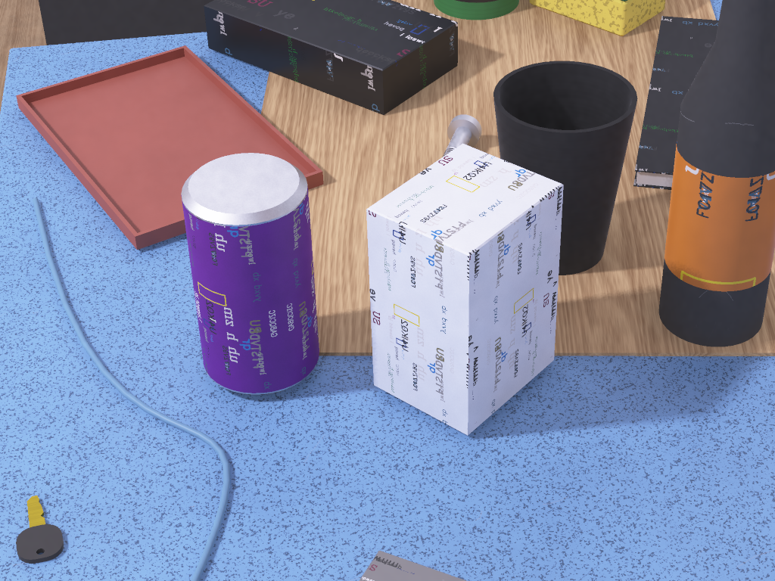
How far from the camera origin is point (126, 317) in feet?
2.92

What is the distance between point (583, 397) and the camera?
82.3cm

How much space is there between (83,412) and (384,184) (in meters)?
0.27

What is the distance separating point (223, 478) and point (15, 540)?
0.357 ft

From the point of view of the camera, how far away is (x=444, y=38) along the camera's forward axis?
1091mm

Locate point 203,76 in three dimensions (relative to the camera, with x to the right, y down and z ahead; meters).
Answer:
(-0.137, -0.160, 1.112)

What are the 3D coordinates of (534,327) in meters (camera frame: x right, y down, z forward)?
(0.080, 0.020, 0.809)

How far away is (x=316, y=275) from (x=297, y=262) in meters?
0.13

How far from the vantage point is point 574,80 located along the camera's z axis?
2.955 ft

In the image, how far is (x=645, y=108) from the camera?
1039 mm

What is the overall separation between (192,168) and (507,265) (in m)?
0.33

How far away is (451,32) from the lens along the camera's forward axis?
43.13 inches

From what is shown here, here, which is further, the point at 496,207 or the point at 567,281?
the point at 567,281

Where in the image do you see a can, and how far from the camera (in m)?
(252,271), 0.772 m

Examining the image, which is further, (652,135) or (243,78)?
(243,78)

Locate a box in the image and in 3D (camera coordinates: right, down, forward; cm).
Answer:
(338, 45), at (-3.5, -17.6, 107.2)

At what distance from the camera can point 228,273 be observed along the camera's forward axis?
77.3cm

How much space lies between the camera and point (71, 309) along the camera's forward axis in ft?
2.93

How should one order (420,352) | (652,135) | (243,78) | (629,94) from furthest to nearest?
1. (243,78)
2. (652,135)
3. (629,94)
4. (420,352)
